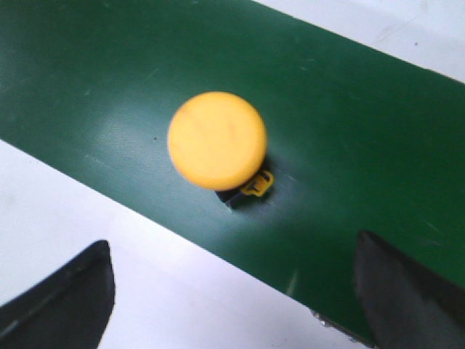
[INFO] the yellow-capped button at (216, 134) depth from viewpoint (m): 0.13
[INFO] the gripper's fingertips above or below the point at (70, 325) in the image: above
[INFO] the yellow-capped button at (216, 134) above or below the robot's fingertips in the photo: above
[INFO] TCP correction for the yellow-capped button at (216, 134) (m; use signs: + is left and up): [0.01, 0.04]
